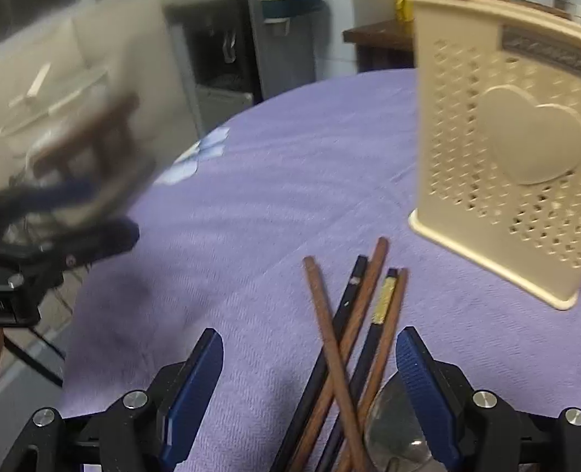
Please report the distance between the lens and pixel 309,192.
0.264 m.
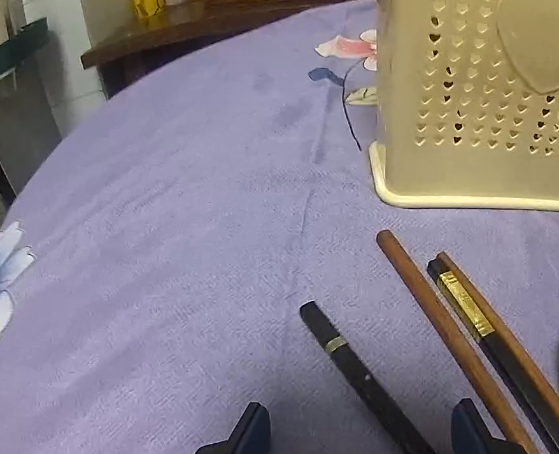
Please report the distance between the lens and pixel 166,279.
0.172 m.
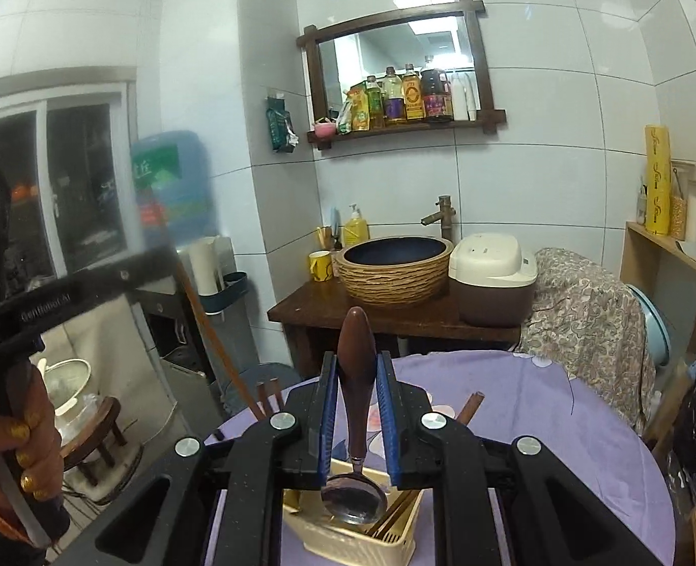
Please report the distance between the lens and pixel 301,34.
1.046 m.
